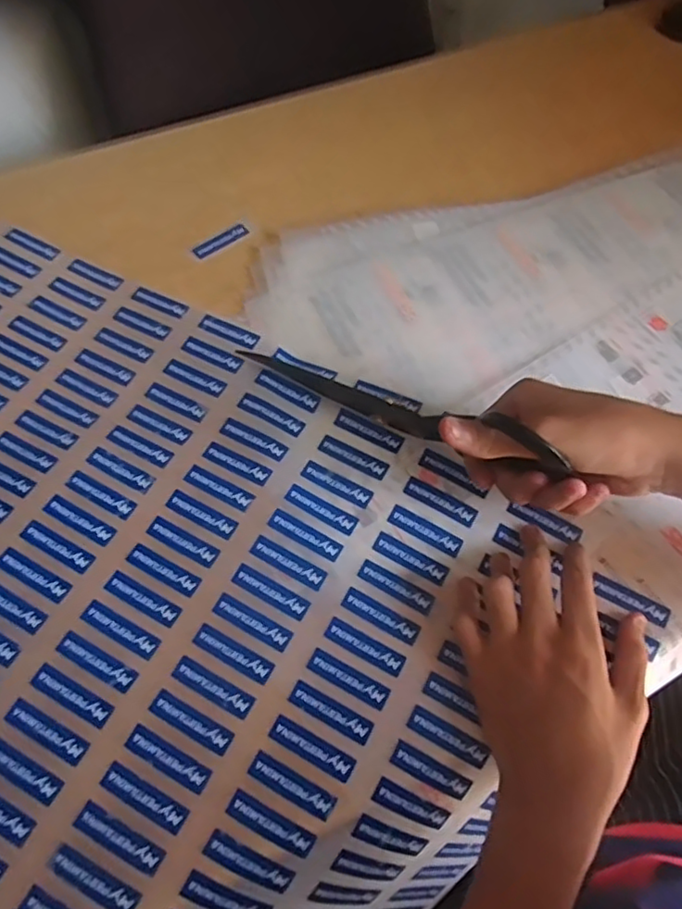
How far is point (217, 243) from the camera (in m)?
0.515
